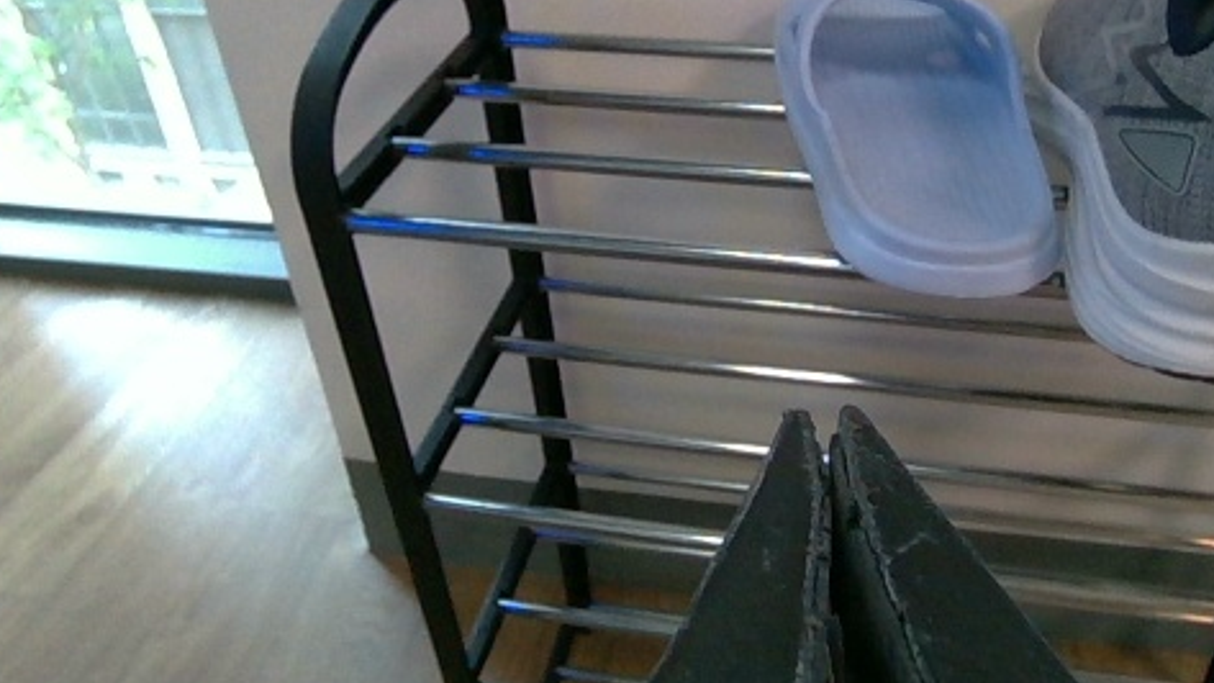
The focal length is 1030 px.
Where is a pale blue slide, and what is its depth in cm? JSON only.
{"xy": [899, 75], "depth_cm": 45.0}
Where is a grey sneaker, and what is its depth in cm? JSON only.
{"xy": [1207, 57], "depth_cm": 27.3}
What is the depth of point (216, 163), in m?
1.311
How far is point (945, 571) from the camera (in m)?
0.075
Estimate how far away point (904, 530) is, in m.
0.079
